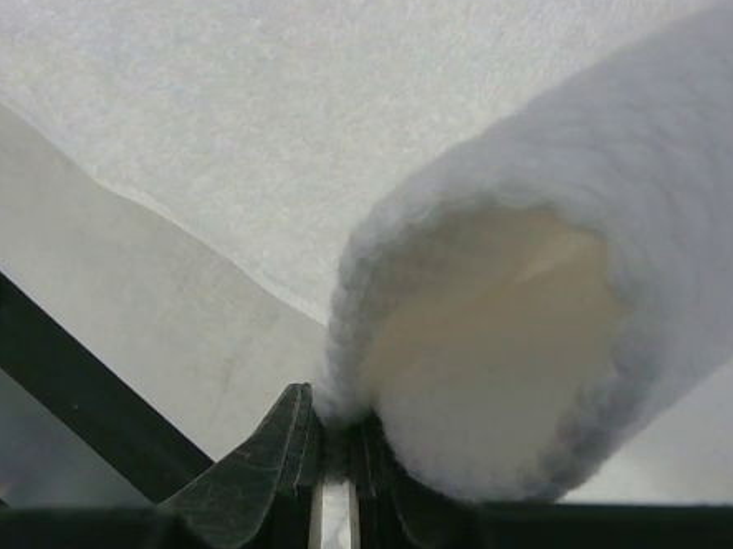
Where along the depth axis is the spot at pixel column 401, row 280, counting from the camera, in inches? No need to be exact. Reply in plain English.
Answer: The camera is separated from the spot at pixel column 401, row 280 by 4 in.
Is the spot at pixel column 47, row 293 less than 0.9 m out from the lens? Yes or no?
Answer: yes
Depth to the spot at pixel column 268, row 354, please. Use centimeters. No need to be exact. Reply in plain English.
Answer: From the viewpoint of this photo, the spot at pixel column 268, row 354 is 32 cm away.
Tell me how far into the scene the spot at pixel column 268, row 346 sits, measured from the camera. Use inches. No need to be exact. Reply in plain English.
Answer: The depth of the spot at pixel column 268, row 346 is 13 in.
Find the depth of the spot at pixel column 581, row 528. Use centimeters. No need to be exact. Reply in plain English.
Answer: The depth of the spot at pixel column 581, row 528 is 3 cm.
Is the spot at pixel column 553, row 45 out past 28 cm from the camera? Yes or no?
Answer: no
